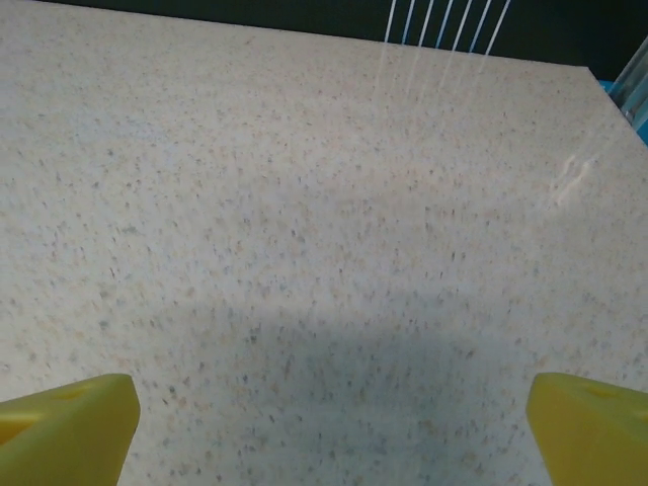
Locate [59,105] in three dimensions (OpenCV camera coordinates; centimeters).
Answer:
(-20.3, -10.8, 29.9)

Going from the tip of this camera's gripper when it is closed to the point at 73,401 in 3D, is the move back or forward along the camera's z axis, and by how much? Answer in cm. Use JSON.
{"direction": "back", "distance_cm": 1.8}

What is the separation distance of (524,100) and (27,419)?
423 millimetres

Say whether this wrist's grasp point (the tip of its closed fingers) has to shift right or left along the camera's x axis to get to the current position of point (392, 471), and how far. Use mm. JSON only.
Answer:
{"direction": "right", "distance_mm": 27}

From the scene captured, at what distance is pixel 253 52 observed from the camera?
0.379 metres

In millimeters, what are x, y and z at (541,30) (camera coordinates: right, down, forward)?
(222, -223, 404)

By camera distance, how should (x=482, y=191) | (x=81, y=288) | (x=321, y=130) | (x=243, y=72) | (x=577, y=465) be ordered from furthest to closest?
(x=243, y=72) → (x=321, y=130) → (x=482, y=191) → (x=81, y=288) → (x=577, y=465)

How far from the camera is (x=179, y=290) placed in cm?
21.2

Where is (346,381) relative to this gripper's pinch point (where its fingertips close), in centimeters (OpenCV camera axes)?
(0.9, 3.0, 9.7)

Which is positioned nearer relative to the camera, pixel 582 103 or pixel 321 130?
pixel 321 130

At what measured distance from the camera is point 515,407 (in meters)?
0.190

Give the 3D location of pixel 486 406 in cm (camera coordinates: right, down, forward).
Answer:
(7.7, 7.7, 18.9)

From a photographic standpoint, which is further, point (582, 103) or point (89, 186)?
point (582, 103)

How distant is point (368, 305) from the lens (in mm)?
218

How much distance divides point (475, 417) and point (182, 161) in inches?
9.35

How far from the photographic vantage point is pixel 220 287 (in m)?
0.216

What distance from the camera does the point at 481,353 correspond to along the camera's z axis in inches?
8.12

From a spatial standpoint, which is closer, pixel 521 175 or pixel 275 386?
pixel 275 386

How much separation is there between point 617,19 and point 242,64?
0.374 meters

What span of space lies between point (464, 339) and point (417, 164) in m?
0.142

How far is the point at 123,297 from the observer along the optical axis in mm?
206

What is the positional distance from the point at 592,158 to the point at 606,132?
5.2cm

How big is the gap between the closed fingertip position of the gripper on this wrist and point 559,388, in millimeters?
49

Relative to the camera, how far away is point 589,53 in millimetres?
418

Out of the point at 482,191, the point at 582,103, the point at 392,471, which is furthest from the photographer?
the point at 582,103

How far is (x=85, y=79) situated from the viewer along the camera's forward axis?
1.065ft

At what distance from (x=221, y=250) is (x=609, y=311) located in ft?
0.756
